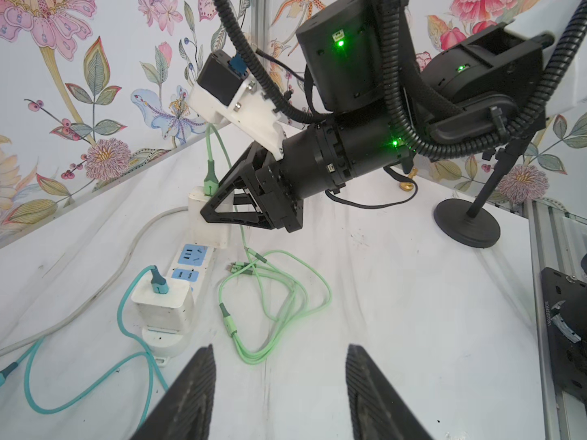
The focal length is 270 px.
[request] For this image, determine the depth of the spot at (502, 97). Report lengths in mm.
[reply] ~183 mm
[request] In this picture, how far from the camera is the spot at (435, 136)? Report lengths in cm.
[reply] ~19.2 cm
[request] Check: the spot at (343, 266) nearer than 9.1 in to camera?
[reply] No
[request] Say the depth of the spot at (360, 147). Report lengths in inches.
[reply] ~8.5 in
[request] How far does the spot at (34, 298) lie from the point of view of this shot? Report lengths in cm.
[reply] ~34.6 cm
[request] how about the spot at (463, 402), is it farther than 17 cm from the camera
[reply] Yes
